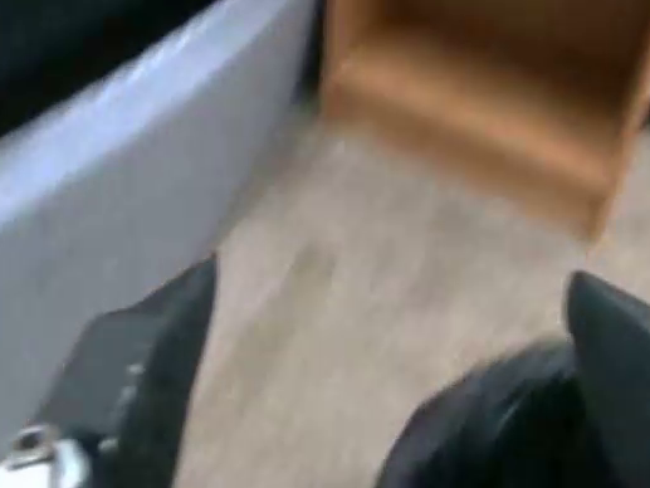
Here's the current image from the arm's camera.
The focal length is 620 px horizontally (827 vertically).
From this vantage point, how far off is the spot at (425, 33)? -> 95.8 cm
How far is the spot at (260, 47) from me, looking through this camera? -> 65.2 cm
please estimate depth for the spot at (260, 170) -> 78.2 cm
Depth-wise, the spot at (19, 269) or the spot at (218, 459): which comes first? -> the spot at (19, 269)
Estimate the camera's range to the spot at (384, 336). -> 62.6 cm
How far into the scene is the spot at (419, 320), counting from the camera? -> 64.8 cm
